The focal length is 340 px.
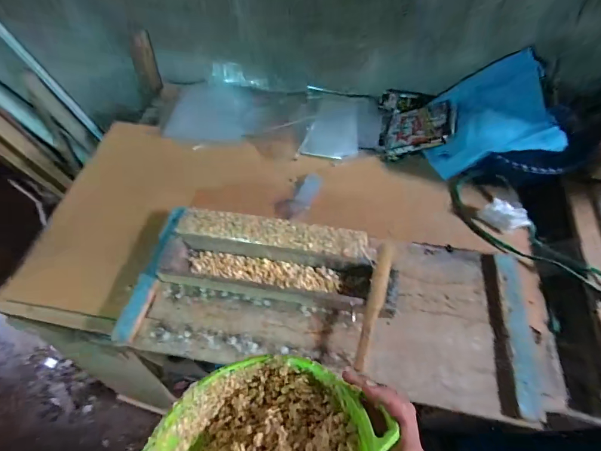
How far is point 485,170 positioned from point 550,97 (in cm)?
25.5

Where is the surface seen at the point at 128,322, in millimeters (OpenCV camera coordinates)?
(-305, 172, 599)

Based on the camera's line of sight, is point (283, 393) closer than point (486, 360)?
Yes

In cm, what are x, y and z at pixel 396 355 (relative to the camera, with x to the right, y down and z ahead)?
(15.8, 21.5, 56.0)

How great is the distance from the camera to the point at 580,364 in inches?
22.83

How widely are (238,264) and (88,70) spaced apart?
3.315 ft

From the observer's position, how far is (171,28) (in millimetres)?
912

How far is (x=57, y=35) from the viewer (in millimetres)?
1060

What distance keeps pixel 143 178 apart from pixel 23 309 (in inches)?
15.91

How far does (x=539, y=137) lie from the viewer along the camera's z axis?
661 millimetres

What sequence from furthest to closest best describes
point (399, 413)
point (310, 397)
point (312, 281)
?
point (312, 281)
point (310, 397)
point (399, 413)

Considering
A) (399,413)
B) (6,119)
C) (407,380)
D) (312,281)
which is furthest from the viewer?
(6,119)

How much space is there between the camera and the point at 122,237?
2.927ft

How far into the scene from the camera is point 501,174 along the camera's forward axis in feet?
2.386

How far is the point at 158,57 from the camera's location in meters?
0.979

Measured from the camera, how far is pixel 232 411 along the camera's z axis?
1.248 ft

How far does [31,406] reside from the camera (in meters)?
1.503

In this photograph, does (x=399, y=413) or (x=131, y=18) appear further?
(x=131, y=18)

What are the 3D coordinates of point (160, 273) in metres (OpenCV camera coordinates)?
(-0.262, 0.090, 0.633)

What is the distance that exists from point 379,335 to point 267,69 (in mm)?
764

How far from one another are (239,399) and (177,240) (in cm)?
38.6

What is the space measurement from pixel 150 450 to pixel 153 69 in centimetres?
101.2

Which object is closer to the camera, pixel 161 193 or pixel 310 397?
pixel 310 397
